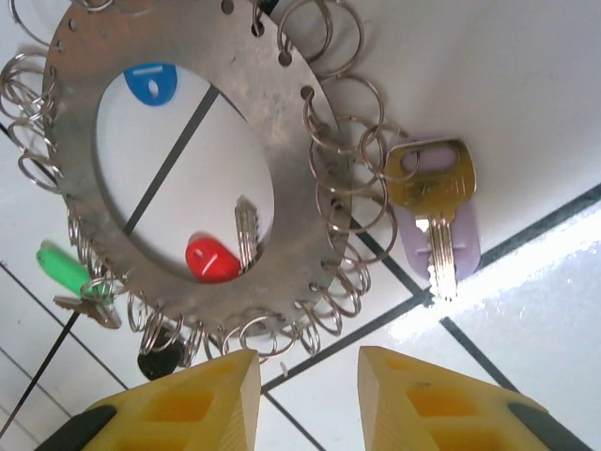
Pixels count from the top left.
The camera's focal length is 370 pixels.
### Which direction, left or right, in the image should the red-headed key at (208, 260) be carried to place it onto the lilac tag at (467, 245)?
right

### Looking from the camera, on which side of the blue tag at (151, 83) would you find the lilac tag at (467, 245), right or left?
right

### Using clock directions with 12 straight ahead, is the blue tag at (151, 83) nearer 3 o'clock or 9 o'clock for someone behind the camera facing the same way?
9 o'clock

